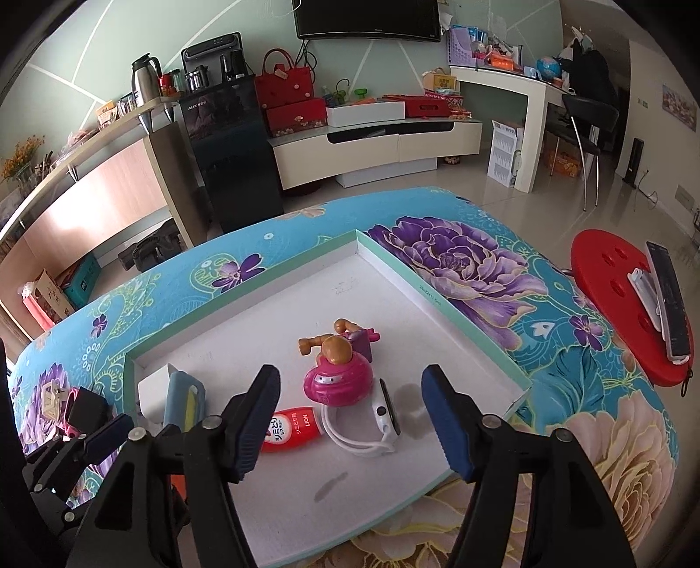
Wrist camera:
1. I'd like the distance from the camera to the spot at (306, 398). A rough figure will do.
8 in
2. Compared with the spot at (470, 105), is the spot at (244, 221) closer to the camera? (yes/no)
yes
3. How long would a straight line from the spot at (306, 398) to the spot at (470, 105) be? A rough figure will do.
87 in
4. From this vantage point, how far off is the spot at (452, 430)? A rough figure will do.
3 in
